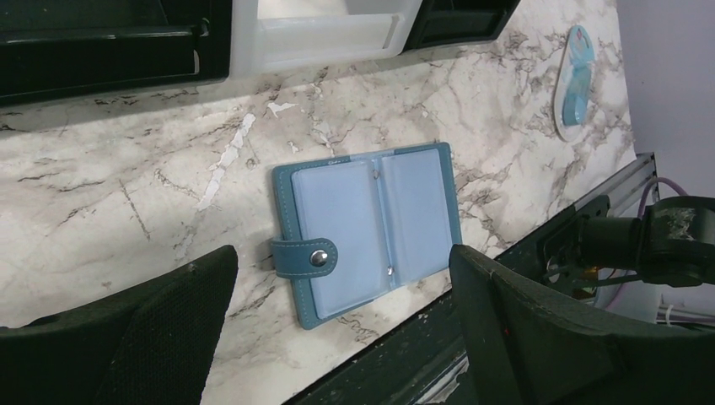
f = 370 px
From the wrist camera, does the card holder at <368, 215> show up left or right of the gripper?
That's right.
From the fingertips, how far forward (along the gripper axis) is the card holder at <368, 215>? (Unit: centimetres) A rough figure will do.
Estimated 8cm.
